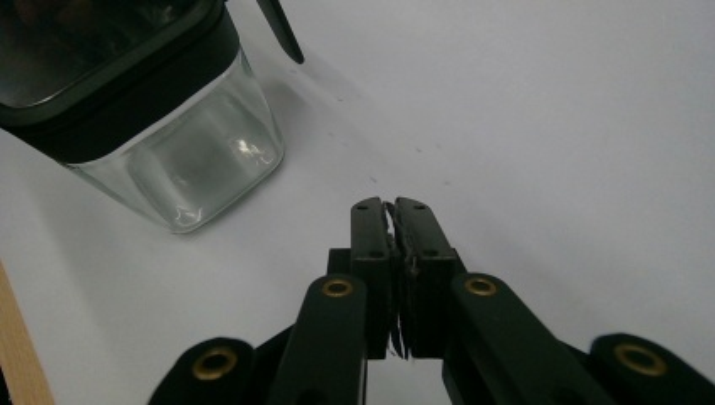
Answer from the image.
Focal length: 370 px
Tell me the distance from the camera to the jar located at x=181, y=159.
A) 139 mm B) 244 mm C) 430 mm
A
How far does the camera sit from pixel x=267, y=29?
A) 427 mm B) 229 mm
B
closer one? pixel x=663, y=323 / pixel x=584, y=210
A) pixel x=584, y=210 B) pixel x=663, y=323
B
How much distance separates the camera from pixel x=387, y=378?
A) 42 mm B) 77 mm C) 139 mm
C
In this image, which is closer: pixel x=122, y=326 or pixel x=120, y=78?
A) pixel x=120, y=78 B) pixel x=122, y=326
A
